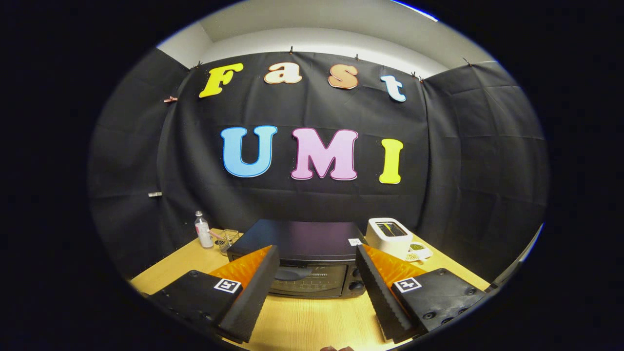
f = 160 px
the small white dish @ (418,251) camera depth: 0.491 m
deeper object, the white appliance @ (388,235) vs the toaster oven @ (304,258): The white appliance
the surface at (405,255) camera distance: 0.412 m
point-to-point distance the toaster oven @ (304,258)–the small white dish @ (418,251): 0.506 m
